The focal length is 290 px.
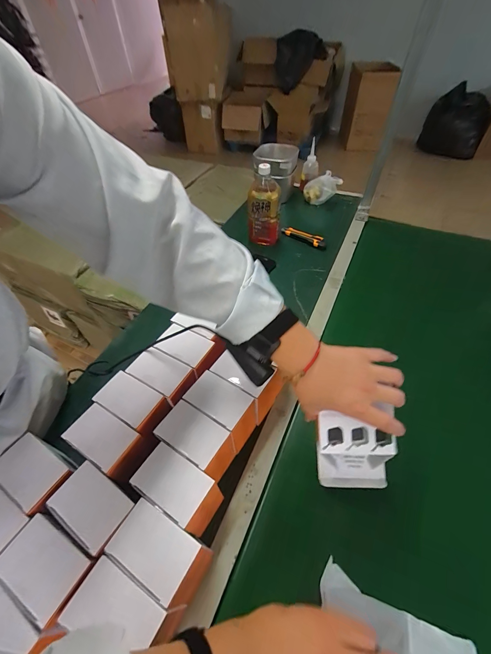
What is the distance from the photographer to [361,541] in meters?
0.482

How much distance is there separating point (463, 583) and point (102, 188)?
68.8 centimetres

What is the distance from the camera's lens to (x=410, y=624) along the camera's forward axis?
1.100ft

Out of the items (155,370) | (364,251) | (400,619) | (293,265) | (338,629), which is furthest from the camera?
(364,251)

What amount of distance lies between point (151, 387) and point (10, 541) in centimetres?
23.8

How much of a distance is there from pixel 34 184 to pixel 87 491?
0.364 meters

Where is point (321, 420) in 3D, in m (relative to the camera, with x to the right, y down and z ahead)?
(0.103, 0.127, 0.394)

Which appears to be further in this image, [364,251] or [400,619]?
[364,251]

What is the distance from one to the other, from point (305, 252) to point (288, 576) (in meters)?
0.761

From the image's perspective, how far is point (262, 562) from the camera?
1.592 feet

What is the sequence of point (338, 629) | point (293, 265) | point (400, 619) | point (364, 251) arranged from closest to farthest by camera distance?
1. point (338, 629)
2. point (400, 619)
3. point (293, 265)
4. point (364, 251)

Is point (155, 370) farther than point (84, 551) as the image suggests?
Yes

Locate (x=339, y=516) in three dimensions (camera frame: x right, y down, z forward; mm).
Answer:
(164, 329, 504)

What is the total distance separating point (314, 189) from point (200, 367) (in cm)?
82.9

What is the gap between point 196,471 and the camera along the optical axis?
390 mm

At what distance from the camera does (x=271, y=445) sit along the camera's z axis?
51.6 centimetres

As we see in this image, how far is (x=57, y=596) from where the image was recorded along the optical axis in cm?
31.7

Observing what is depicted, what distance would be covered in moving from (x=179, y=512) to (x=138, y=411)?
15.8 centimetres

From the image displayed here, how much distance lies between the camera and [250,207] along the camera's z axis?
0.834 meters

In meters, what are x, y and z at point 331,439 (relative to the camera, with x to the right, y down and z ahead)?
(0.116, 0.152, 0.394)

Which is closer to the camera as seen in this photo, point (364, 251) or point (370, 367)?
point (370, 367)

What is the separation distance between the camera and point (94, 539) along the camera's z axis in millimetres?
349

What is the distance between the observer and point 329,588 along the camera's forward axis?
37.1 centimetres
